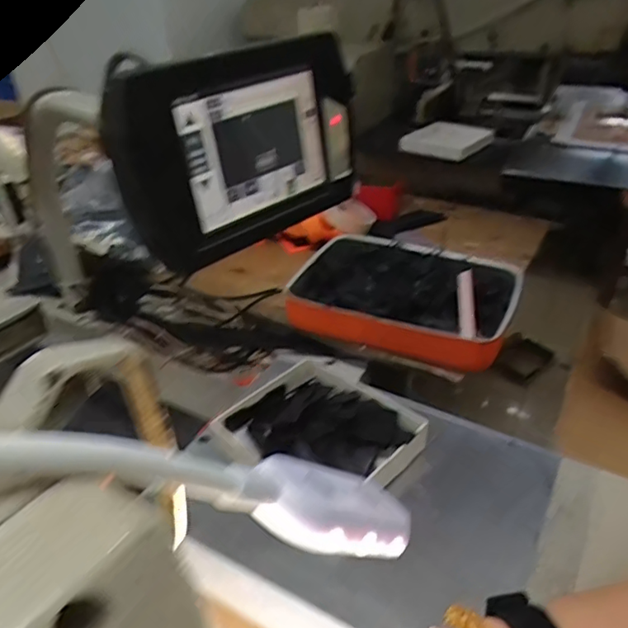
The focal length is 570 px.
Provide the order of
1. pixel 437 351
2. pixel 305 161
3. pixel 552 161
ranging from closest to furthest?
1. pixel 305 161
2. pixel 437 351
3. pixel 552 161

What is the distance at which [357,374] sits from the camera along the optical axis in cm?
69.4

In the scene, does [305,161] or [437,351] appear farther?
[437,351]

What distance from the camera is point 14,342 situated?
53.1cm

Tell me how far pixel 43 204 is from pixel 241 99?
49.7 cm

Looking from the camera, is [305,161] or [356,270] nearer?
[305,161]

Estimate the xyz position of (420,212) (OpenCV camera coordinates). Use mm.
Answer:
(190, -181, 1008)

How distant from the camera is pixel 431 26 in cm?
113.1

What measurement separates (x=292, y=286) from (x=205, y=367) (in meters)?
0.143

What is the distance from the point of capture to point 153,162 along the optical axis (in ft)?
1.097

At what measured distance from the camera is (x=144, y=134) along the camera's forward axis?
327 millimetres

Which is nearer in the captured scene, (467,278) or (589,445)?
(467,278)

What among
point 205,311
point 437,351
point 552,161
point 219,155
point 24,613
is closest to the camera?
point 24,613

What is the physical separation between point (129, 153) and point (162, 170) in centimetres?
2.1

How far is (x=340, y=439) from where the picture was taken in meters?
0.446

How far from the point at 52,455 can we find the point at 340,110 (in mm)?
361

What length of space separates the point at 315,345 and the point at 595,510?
0.382m

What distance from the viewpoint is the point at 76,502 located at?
0.112m

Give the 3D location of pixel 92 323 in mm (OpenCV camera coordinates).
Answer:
(-318, 14, 811)

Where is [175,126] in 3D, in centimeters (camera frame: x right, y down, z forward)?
(-8.3, -11.2, 33.7)

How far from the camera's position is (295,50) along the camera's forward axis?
381 mm

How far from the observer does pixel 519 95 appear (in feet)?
3.863

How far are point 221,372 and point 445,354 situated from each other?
0.872ft
